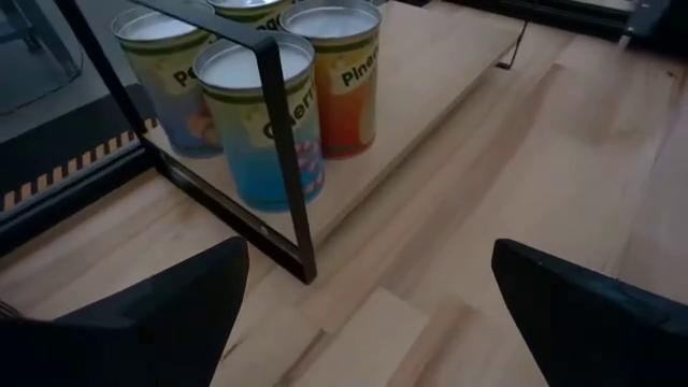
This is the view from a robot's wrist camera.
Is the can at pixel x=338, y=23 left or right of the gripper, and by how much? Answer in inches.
0.6 in to the left.
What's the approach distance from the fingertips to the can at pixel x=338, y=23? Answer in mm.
159 mm.
